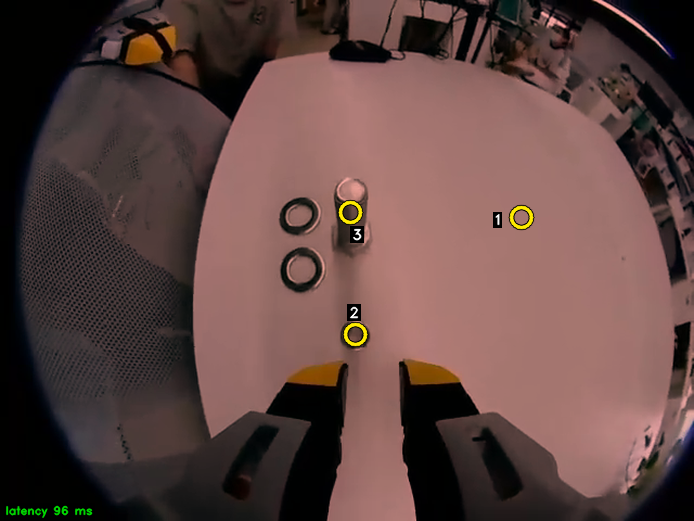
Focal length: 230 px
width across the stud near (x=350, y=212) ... 1.7 cm
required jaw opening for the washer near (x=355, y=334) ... 2.1 cm
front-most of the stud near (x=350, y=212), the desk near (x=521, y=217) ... The stud
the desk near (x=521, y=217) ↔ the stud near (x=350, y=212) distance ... 19.5 cm
